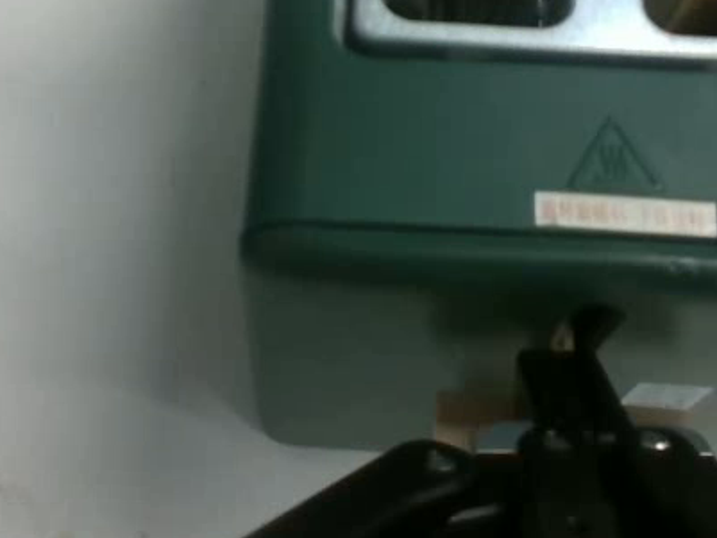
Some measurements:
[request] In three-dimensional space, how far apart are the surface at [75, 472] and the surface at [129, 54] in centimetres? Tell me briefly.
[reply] roughly 14.5 centimetres
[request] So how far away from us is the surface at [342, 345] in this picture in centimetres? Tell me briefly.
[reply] Somewhere near 21.5 centimetres.
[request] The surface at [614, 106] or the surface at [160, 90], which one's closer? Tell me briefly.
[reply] the surface at [614, 106]
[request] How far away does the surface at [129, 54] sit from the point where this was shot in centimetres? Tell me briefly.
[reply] It's 37.9 centimetres away.
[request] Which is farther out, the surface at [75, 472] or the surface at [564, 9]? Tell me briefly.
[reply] The surface at [75, 472] is deeper.
